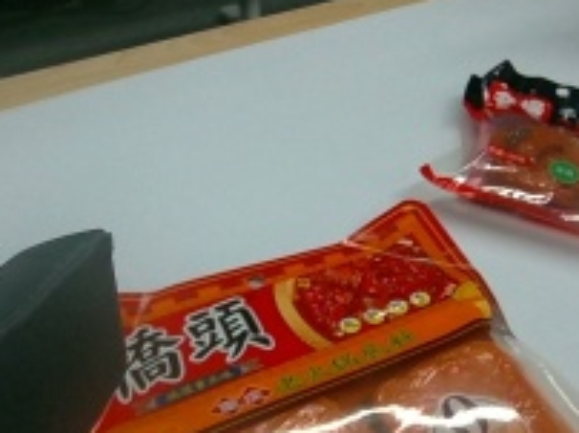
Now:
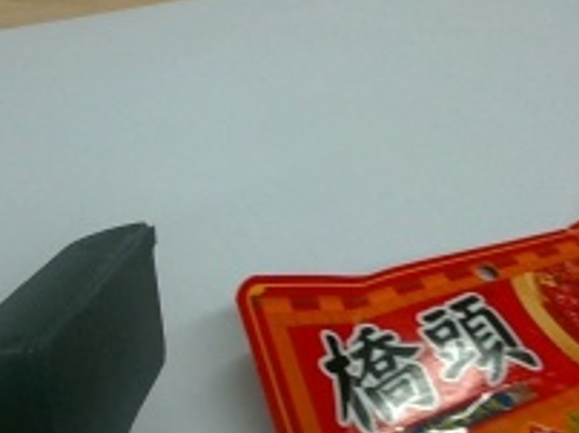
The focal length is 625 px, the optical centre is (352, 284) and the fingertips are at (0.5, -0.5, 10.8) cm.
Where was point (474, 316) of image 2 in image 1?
[231, 314]
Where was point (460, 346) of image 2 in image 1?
[213, 336]
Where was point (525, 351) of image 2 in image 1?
[265, 336]
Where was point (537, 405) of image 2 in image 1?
[259, 373]
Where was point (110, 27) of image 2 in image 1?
[2, 122]
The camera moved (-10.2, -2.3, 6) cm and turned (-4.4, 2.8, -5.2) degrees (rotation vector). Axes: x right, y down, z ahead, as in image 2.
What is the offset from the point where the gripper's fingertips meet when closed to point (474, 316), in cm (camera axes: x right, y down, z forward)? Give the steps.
Match in image 1: (231, 314)
Lens distortion: small
Without the rotation = (231, 314) rotated by (4.4, -2.8, 5.2) degrees = (199, 253)
Parallax in x = 199 - 474 = -275 px
Pixels from centre = 199 - 352 = -153 px
Depth = (focal length * move right - pixels from centre * move ahead) / parallax = (625 * (-10.2) - (-153) * 6) / (-275) = (-6375 - (-918)) / (-275) = -5457 / (-275) = 19.8 cm
Right of the camera = (x - centre x) * depth / focal length = (474 - 352) * 19.8 / 625 = 3.9 cm
Down from the camera = (y - centre y) * depth / focal length = (316 - 284) * 19.8 / 625 = 1.0 cm
From the fingertips = (right, down, depth) - fingertips = (3.9, 1.0, 19.8) - (0.5, -0.5, 10.8) = (3.4, 1.5, 9.0) cm
Would closing now pinch that exact spot? no
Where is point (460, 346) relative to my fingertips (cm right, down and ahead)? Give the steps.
Match in image 1: (213, 336)
Lens distortion: small
Without the rotation = (213, 336) rotated by (4.4, -2.8, 5.2) degrees = (179, 274)
Parallax in x = 179 - 460 = -281 px
Pixels from centre = 179 - 352 = -173 px
Depth = (focal length * move right - pixels from centre * move ahead) / parallax = (625 * (-10.2) - (-173) * 6) / (-281) = (-6375 - (-1038)) / (-281) = -5337 / (-281) = 19.0 cm
Right of the camera = (x - centre x) * depth / focal length = (460 - 352) * 19.0 / 625 = 3.3 cm
Down from the camera = (y - centre y) * depth / focal length = (346 - 284) * 19.0 / 625 = 1.9 cm
From the fingertips = (right, down, depth) - fingertips = (3.3, 1.9, 19.0) - (0.5, -0.5, 10.8) = (2.8, 2.4, 8.2) cm
Would closing now pinch that exact spot? no
